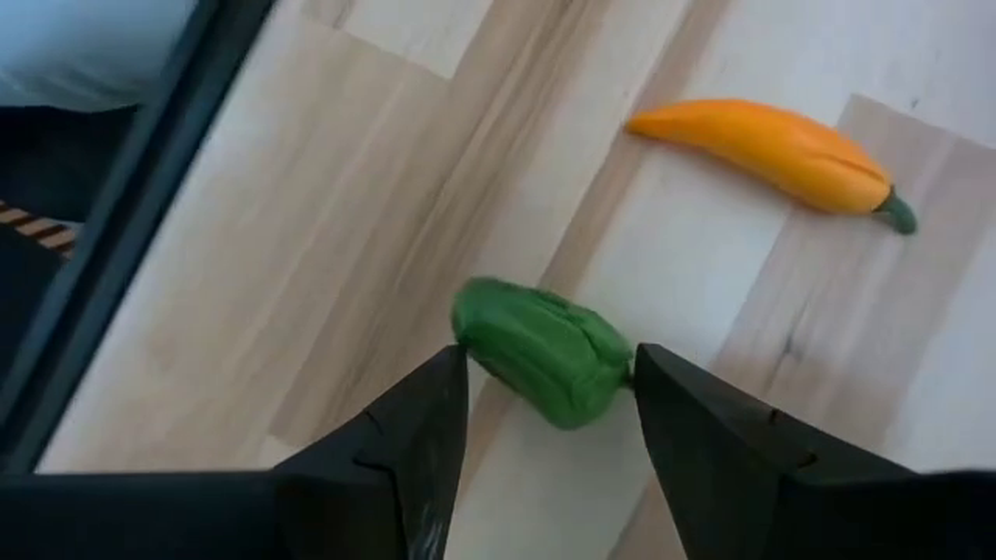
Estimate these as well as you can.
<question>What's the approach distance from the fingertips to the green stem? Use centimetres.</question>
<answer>1.0 centimeters</answer>
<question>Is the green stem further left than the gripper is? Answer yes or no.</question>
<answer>no</answer>
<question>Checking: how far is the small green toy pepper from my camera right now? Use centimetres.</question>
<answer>9.8 centimeters</answer>
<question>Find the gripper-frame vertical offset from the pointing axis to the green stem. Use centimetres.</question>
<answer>3.2 centimeters up</answer>
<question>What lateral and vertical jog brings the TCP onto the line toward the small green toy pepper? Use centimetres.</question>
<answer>0.3 centimeters to the left, 0.9 centimeters up</answer>
